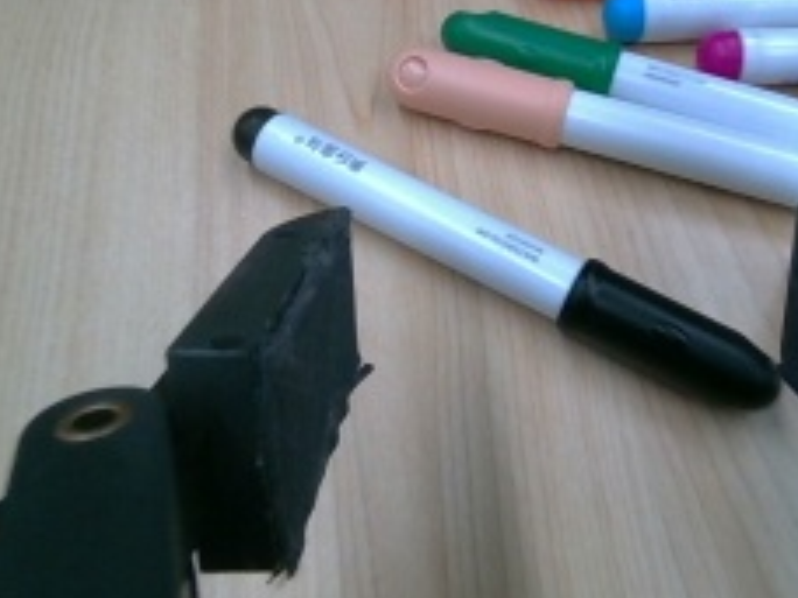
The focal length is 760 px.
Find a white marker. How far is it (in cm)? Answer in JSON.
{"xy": [603, 305], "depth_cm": 15.9}
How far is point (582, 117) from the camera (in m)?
0.186
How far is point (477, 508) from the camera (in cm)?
15.1
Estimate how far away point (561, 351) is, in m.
0.168
